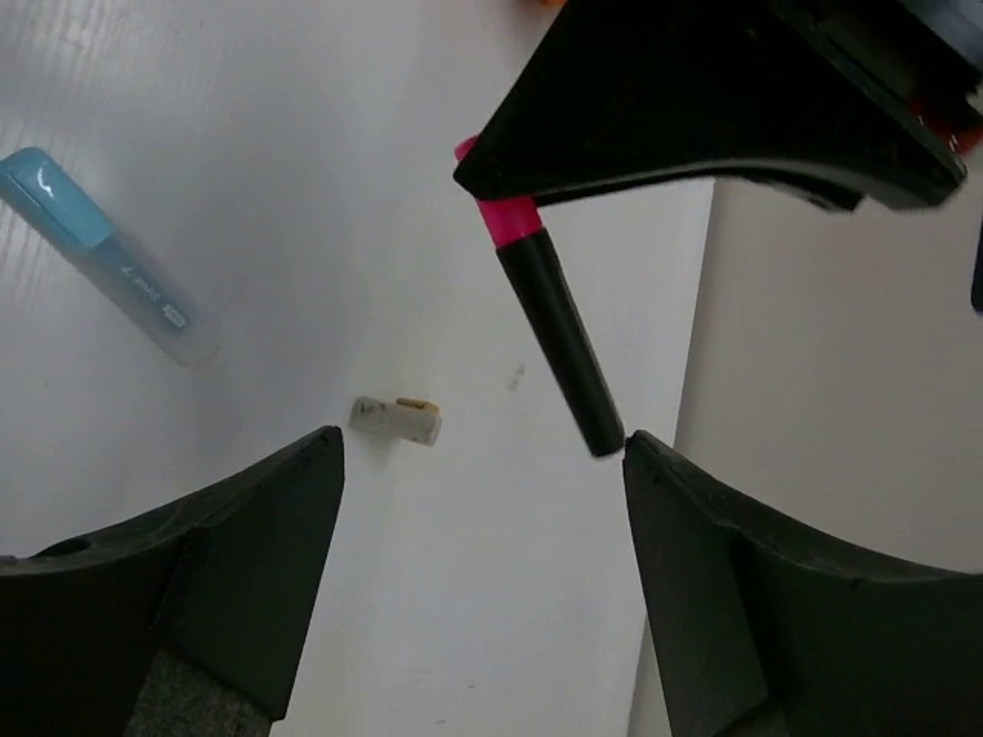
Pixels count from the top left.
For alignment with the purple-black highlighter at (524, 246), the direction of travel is right.
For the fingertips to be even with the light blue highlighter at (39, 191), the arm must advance 0.137 meters.
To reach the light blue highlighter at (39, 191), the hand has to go left.
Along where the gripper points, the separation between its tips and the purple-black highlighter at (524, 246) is 0.057 meters.
